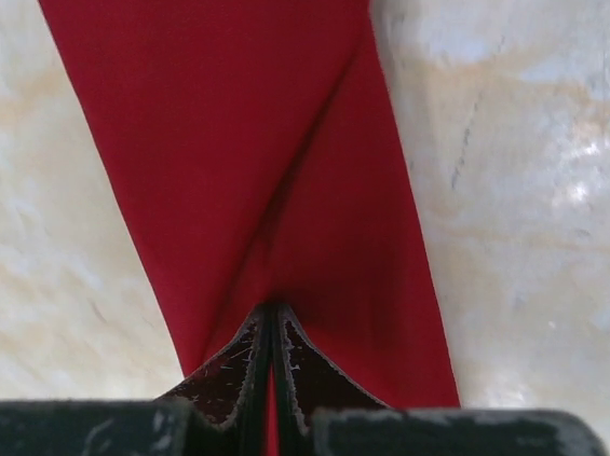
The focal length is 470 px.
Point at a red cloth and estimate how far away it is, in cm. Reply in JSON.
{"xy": [226, 76], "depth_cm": 12.0}
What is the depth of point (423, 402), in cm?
14.6
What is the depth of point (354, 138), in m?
0.12
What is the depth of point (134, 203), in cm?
14.1
